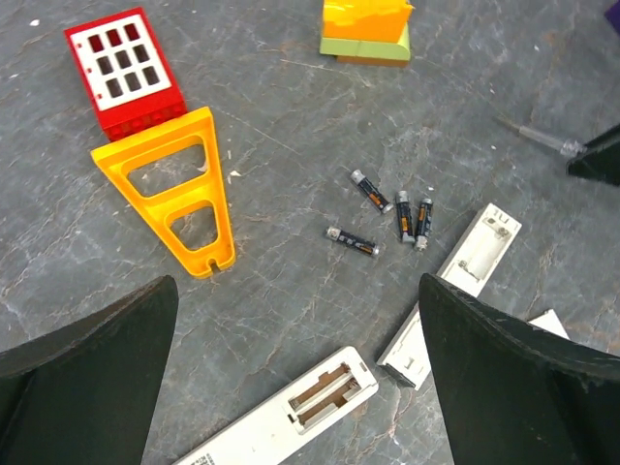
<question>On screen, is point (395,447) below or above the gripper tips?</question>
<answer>below</answer>
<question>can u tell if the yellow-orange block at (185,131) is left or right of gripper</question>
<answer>left</answer>
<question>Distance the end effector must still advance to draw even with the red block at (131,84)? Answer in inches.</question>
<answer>around 8.1 inches</answer>
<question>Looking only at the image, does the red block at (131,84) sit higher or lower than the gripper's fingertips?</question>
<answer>higher</answer>
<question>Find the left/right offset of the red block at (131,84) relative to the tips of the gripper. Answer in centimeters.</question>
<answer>12.5 centimeters to the left</answer>
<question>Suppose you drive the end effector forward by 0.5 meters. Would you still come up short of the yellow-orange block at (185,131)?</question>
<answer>nope</answer>
